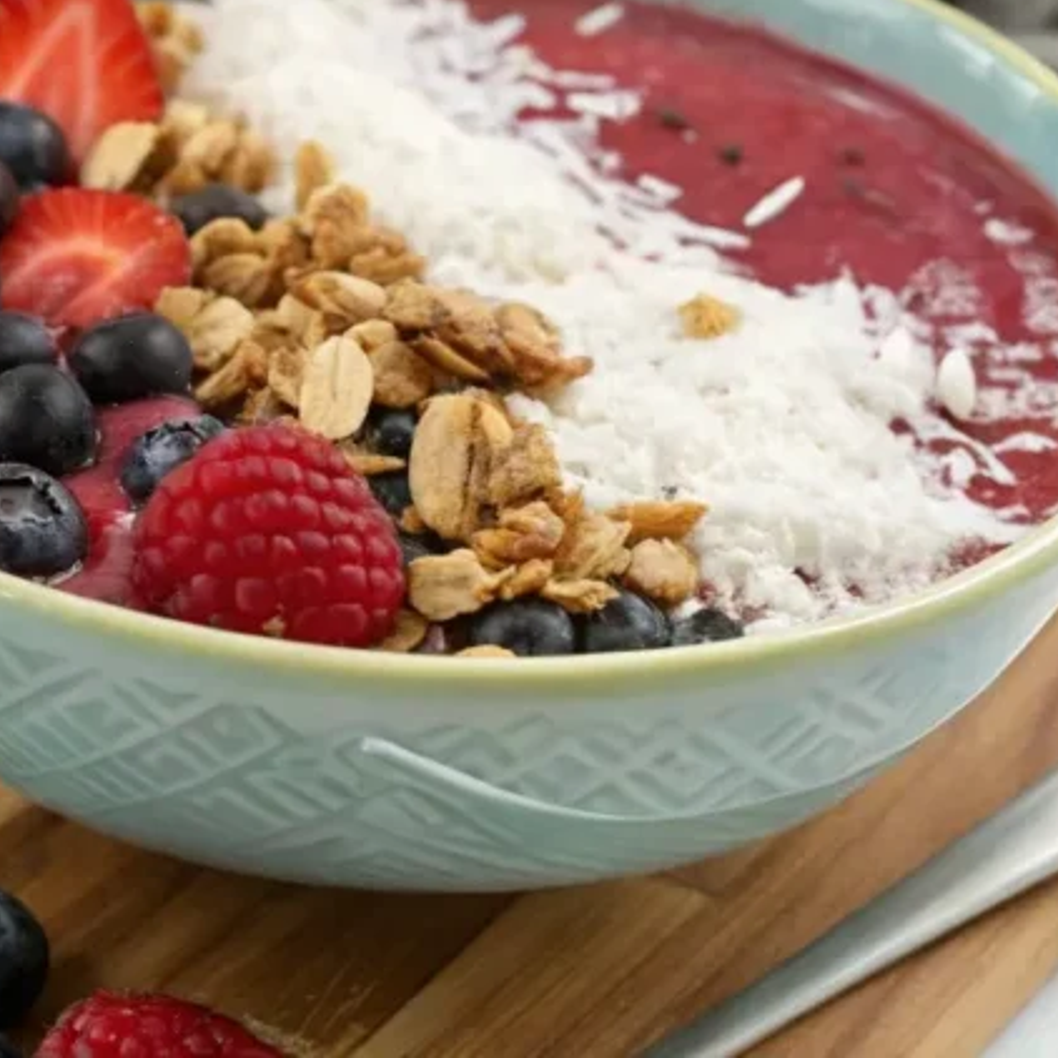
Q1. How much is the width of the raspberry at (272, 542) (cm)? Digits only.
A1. 2.4

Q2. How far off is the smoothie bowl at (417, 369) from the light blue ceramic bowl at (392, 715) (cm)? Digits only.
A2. 5.7

